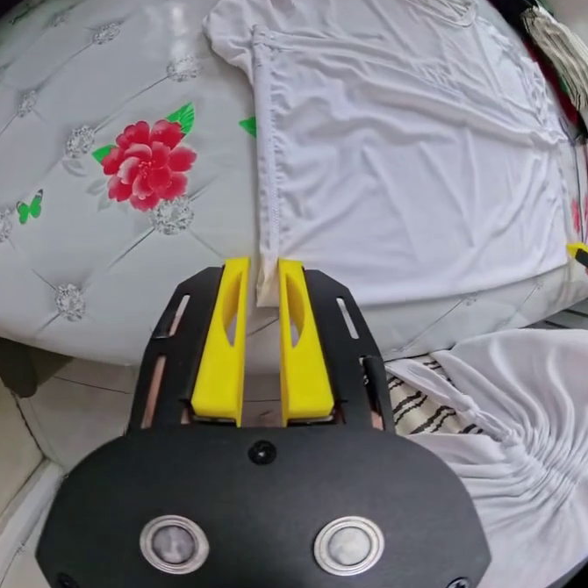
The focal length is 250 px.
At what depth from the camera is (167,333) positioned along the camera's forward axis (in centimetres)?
7.8

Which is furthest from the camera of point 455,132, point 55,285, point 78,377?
point 78,377

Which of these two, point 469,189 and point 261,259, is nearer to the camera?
point 261,259

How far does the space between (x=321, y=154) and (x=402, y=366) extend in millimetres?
215

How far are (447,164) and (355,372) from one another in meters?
0.243

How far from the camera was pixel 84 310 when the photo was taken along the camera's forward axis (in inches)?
6.35

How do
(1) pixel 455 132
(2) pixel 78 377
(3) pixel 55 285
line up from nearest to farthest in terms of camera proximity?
(3) pixel 55 285 < (1) pixel 455 132 < (2) pixel 78 377

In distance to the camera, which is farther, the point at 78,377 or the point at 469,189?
the point at 78,377

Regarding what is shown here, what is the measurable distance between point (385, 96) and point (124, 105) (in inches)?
9.53

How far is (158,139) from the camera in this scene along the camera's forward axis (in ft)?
0.502

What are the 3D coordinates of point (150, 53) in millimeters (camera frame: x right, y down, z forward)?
(-128, -218, 130)

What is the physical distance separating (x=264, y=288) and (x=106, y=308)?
132 mm

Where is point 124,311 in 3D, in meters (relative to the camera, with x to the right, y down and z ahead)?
(-0.135, 0.017, 0.169)

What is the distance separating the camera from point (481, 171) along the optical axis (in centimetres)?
21.6

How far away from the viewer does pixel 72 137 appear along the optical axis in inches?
5.21

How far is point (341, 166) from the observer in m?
0.184

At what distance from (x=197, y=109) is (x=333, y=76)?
125mm

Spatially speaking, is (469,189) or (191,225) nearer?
(191,225)

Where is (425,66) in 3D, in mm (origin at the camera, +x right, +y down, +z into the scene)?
(159, -245, 180)

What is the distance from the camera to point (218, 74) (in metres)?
0.151

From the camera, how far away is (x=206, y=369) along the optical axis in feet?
0.233

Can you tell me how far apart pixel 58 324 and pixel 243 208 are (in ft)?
0.655

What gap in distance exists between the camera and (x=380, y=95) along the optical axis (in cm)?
17.7
